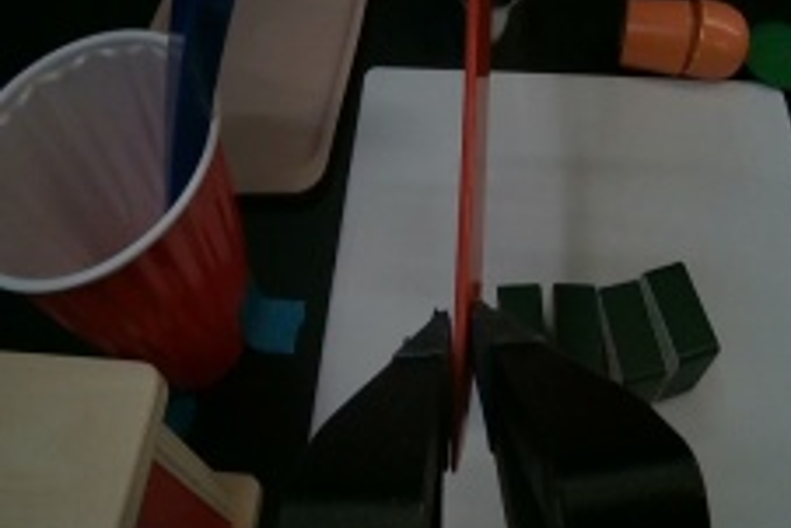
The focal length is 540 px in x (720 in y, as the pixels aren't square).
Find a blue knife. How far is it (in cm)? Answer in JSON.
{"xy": [201, 22], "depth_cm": 17.3}
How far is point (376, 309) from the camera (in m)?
0.280
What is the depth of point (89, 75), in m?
0.218
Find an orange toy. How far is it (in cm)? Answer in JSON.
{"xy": [687, 36], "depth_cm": 32.9}
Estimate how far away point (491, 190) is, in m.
0.312
